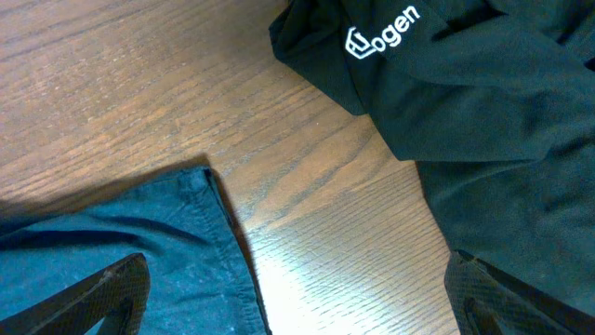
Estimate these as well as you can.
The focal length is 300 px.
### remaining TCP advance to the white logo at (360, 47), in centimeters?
14.3 centimeters

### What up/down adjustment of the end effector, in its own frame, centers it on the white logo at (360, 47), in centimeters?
up 6.0 centimeters

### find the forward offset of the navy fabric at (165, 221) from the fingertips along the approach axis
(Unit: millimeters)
120 millimeters

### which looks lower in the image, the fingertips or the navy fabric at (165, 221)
the fingertips

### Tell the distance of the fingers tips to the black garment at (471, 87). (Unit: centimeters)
18.8 centimeters

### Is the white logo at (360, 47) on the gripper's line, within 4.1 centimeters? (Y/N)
N

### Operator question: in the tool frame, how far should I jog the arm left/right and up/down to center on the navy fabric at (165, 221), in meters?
left 0.100 meters / down 0.064 meters

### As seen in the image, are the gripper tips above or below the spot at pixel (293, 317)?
above

